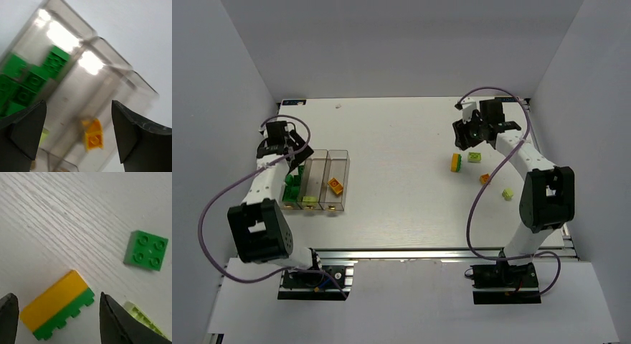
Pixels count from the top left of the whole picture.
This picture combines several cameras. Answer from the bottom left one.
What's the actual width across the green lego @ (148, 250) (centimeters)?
~3.6 centimeters

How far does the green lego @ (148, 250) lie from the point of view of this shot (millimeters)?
~269 millimeters

